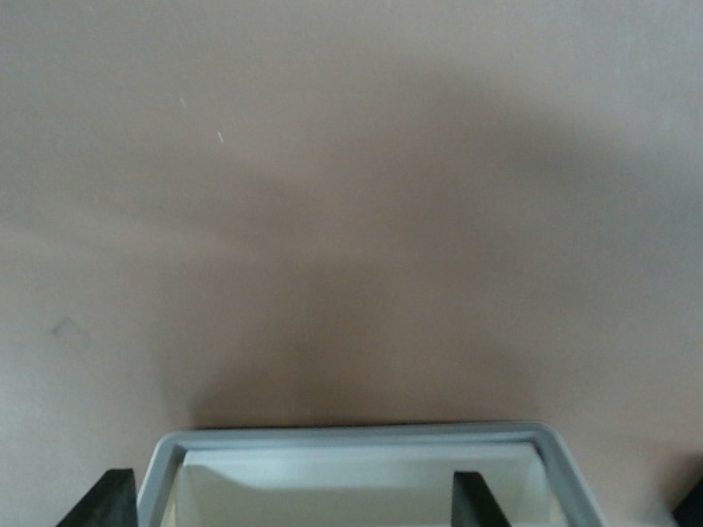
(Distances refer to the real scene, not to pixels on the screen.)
**Question:** distance between the point at [504, 189] and the point at [223, 91]?
**Answer:** about 16.3 centimetres

**Question:** What depth would a depth sensor at the camera report for the point at [613, 152]?
**Answer:** about 30.3 centimetres

**Question:** closest to cam between the point at [334, 209] and the point at [549, 462]?
**Answer:** the point at [334, 209]

**Question:** Camera distance of the point at [245, 317]?
**Answer:** about 34.9 centimetres

**Question:** Estimate how far the point at [613, 152] lies from the point at [549, 462] in the physical scene.
**Answer:** about 20.6 centimetres

**Question:** Does the gap between the lens and the point at [155, 351] exceed 81 centimetres?
**Answer:** no

**Question:** Could you work out the distance between the point at [245, 317] and the point at [334, 209]?
**Answer:** about 9.5 centimetres

**Question:** camera to the point at [504, 189] distance pls
**Answer:** about 31.2 centimetres

